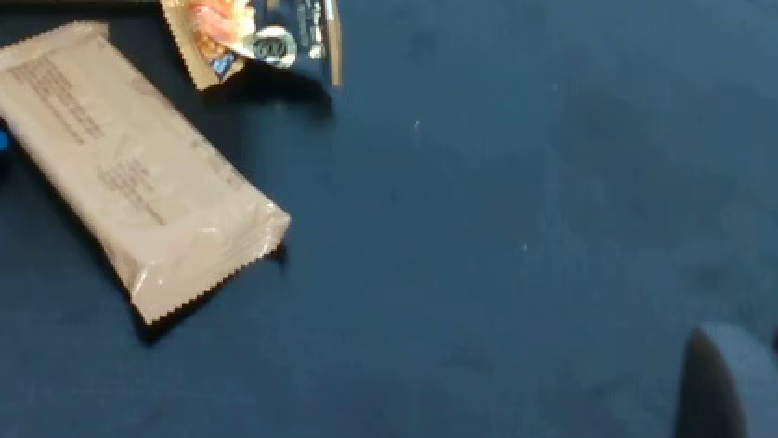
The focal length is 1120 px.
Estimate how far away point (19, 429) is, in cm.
34.5
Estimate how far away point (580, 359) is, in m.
0.373
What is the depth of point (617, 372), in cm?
37.0
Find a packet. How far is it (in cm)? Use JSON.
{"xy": [177, 219], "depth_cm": 39.2}
